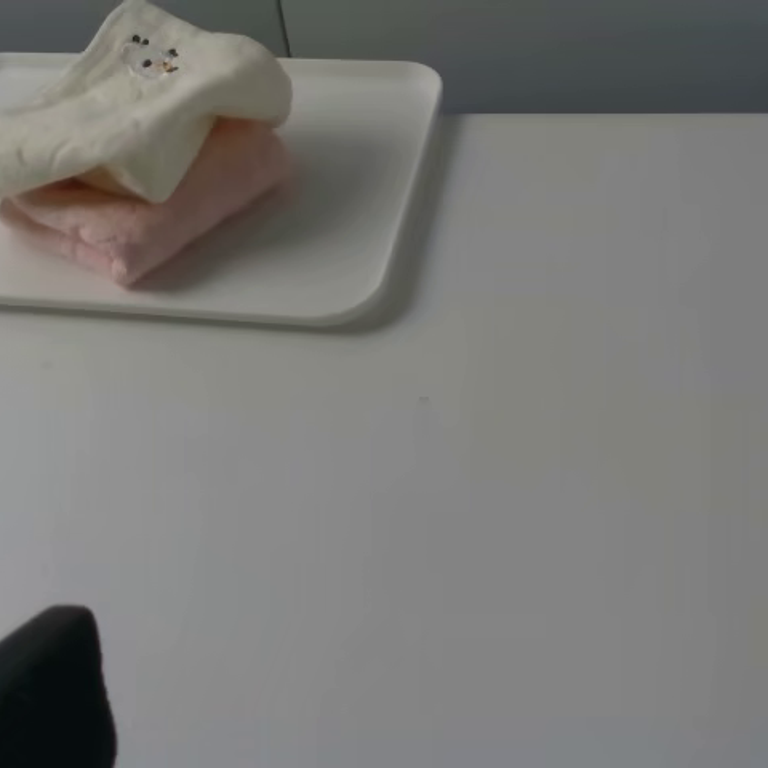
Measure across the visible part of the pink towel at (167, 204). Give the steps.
True size ~ 14.9 cm
Endpoints: (47, 249), (288, 160)
Size in pixels = sqrt((288 - 47)**2 + (249 - 160)**2) = 257 px
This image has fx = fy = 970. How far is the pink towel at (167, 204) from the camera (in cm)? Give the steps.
Distance from the camera = focal length * true size / size in pixels = 970 * 14.9 / 257 = 56.2 cm
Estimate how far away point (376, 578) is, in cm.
42.5
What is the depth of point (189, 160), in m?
0.535
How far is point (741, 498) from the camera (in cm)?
44.7
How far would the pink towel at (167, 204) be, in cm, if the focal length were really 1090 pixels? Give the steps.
Distance from the camera = focal length * true size / size in pixels = 1090 * 14.9 / 257 = 63.2 cm
